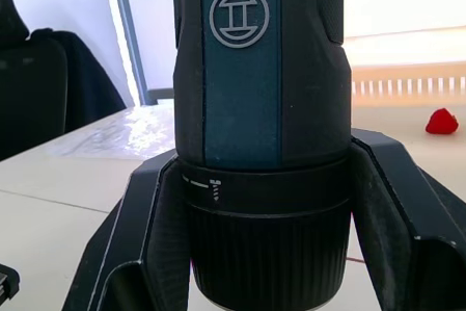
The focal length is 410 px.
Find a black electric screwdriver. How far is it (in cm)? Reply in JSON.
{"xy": [262, 77], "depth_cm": 7.6}
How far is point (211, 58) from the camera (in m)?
0.078
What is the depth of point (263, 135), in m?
0.077
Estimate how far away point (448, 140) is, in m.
0.433
